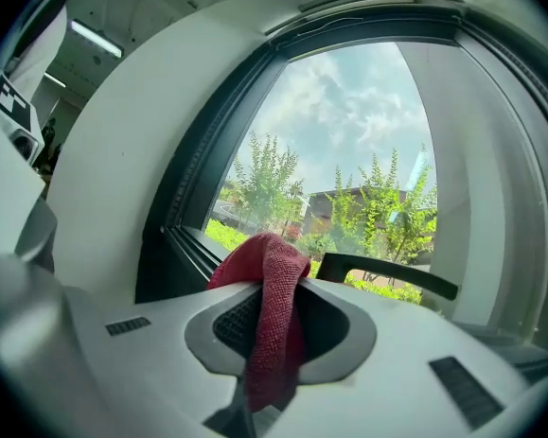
Input: hey which is further back, point <153, 244> or point <277, 271>
Output: Point <153, 244>.
Input: More than 8 centimeters between the camera and point <351, 266>? Return a boolean.
Output: True
Input: Is point <167, 146> located more distant from the camera compared to point <225, 271>? Return a boolean.
Output: True
Input: Depth reading at point <162, 137>?
Output: 25.4 centimeters.
Input: does point <190, 164> exceed 40 centimeters in distance from the camera
Return a boolean.
Output: False
Input: how far apart point <225, 271> and point <153, 244>
Output: 31.0 centimeters.
